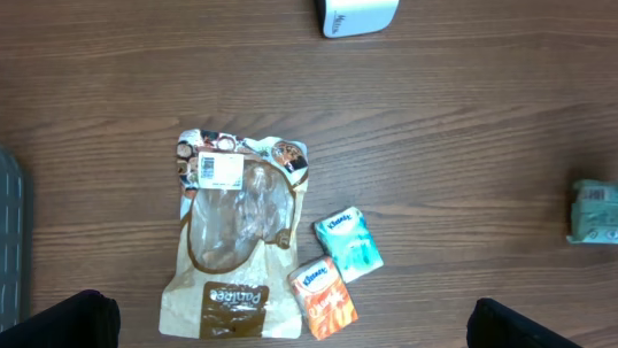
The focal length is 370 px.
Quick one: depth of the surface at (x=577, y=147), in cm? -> 49.9 cm.
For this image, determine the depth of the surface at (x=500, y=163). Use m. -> 0.482 m.
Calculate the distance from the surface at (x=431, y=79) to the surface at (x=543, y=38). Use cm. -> 17.5 cm.
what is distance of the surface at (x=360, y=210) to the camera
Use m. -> 0.451 m.
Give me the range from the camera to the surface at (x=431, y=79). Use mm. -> 490 mm.
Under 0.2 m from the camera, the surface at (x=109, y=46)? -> No.
